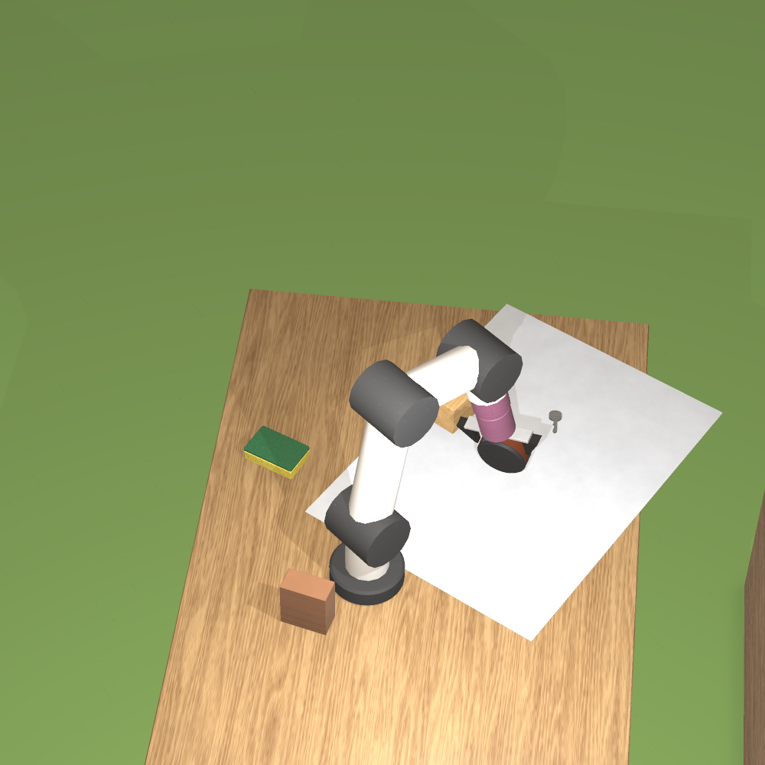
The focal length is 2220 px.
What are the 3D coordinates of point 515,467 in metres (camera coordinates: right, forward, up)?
(0.217, 3.631, -0.140)

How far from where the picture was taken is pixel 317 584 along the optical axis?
11.277 feet

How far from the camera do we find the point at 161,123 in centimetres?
543.5

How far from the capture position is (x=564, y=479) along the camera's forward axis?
3706 mm

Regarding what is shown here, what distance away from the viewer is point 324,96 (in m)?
5.51

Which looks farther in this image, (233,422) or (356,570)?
(233,422)

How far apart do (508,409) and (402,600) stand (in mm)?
348

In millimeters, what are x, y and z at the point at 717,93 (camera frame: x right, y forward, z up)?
(837, 5535, 721)

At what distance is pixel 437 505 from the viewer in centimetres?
366.4

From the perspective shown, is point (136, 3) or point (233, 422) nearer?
point (233, 422)

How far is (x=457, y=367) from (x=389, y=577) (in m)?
0.38

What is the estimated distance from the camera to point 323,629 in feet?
11.40

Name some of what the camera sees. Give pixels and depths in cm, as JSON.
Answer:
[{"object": "key", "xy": [555, 418], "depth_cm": 379.4}, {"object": "box", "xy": [307, 601], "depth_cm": 343.4}]

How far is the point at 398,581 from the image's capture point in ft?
11.54

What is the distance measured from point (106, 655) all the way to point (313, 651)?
39.12 inches

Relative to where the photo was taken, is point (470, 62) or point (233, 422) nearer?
point (233, 422)

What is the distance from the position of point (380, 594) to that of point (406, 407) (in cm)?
39.5

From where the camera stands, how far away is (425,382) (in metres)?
3.32
